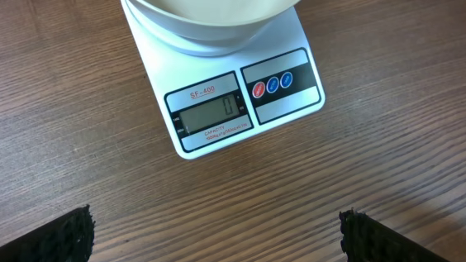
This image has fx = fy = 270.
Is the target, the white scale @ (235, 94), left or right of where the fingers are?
Right.
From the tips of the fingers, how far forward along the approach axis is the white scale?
162 millimetres.
